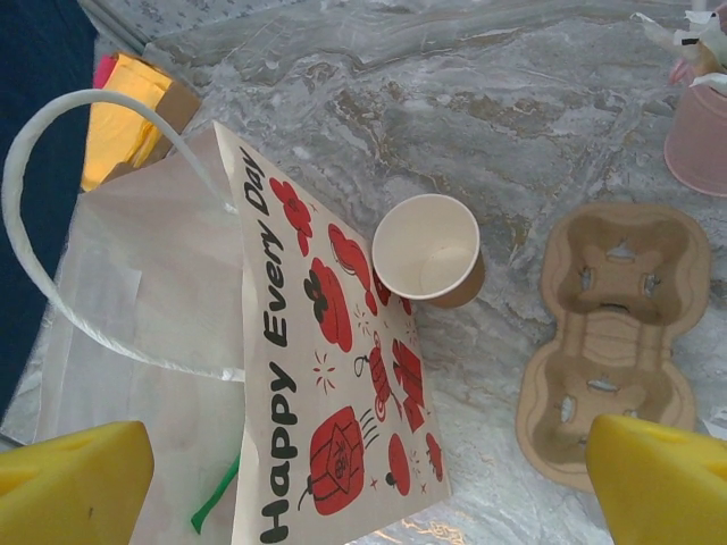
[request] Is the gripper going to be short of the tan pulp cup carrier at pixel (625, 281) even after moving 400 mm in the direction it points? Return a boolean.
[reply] False
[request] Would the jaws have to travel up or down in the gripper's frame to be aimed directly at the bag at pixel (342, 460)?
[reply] down
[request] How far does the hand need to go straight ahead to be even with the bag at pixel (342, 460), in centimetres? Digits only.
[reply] 8.9
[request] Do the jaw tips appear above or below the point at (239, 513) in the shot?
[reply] Above
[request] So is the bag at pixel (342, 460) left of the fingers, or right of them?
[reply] left
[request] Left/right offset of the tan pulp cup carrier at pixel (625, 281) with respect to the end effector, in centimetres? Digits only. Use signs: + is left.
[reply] -21.3
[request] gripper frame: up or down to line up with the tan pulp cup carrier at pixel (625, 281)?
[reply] down
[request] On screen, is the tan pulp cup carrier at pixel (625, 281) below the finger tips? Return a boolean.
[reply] False
